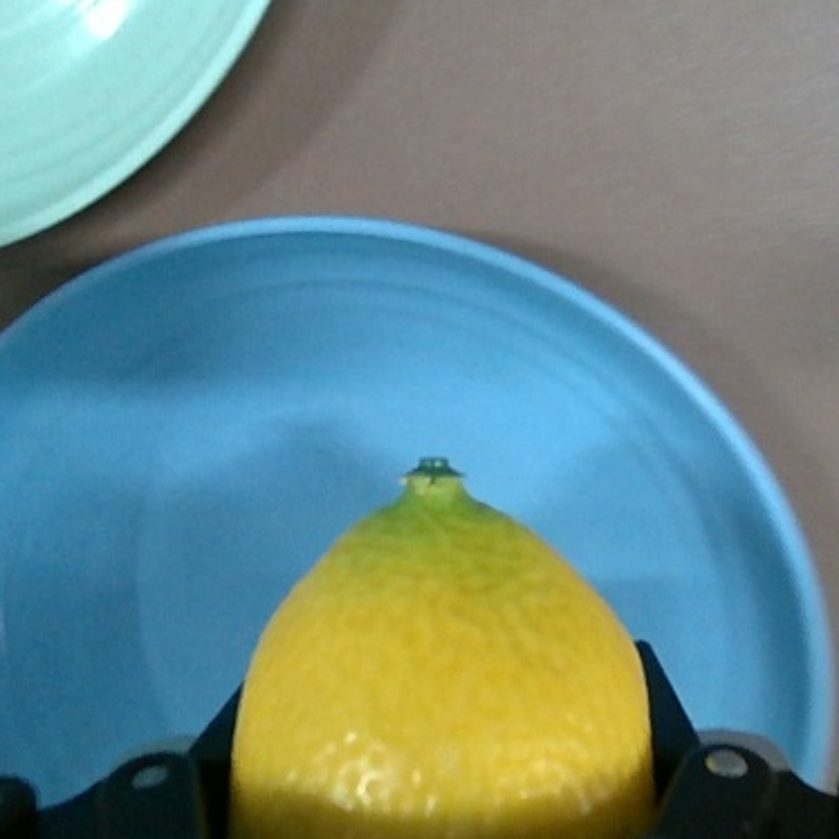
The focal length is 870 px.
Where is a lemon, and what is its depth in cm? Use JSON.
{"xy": [440, 725], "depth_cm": 10.1}
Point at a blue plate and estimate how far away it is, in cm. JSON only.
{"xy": [126, 478], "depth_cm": 19.3}
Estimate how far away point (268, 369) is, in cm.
18.4
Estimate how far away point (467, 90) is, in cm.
17.5
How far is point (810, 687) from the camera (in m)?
0.173
